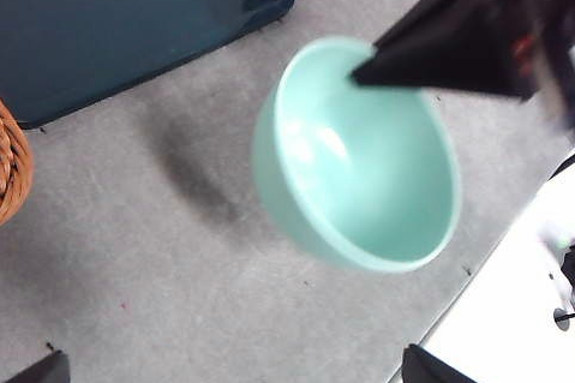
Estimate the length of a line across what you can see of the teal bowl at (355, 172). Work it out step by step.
True size ≈ 12.1 cm
Opposite edges: (274, 89), (443, 246)
Size in pixels = √((443 − 274)² + (246 − 89)²) = 231 px
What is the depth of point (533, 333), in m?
0.446
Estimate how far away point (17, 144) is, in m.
0.238
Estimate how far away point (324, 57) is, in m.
0.296
